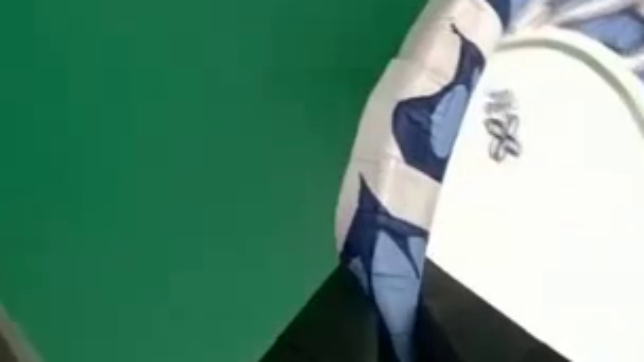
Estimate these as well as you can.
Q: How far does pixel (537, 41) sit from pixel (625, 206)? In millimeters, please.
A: 48 millimetres
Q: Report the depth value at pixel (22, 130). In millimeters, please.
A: 253 millimetres
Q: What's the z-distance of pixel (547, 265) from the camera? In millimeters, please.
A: 145 millimetres
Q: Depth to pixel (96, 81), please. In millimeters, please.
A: 243 millimetres
